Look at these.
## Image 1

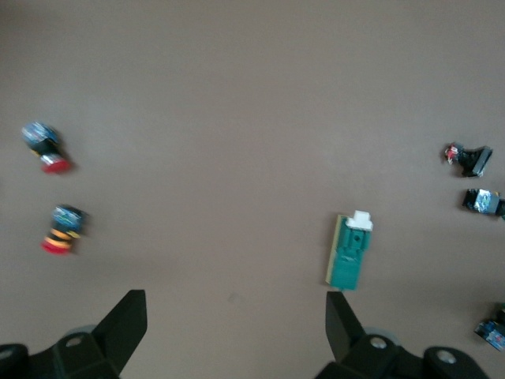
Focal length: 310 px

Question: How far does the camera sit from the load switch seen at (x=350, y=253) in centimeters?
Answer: 49.8 cm.

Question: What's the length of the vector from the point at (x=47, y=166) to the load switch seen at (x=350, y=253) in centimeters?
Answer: 50.8 cm.

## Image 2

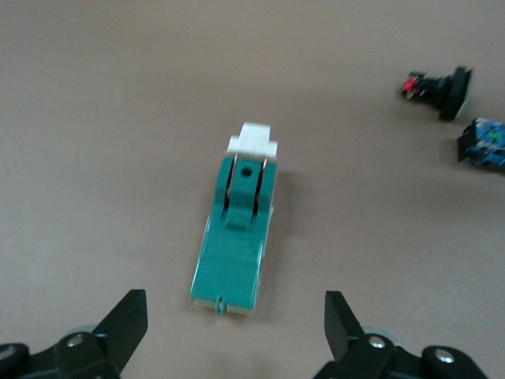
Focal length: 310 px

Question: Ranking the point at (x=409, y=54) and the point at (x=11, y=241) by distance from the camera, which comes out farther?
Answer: The point at (x=409, y=54).

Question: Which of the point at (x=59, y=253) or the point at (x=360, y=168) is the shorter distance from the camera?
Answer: The point at (x=59, y=253).

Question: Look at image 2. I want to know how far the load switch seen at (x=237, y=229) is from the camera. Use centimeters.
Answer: 21.9 cm.

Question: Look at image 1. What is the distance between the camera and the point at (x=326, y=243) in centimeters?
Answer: 53.6 cm.

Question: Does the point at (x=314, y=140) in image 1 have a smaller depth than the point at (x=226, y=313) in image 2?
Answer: No.

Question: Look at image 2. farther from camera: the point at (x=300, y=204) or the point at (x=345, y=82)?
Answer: The point at (x=345, y=82).

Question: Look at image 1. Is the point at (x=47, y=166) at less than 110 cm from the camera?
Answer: Yes.

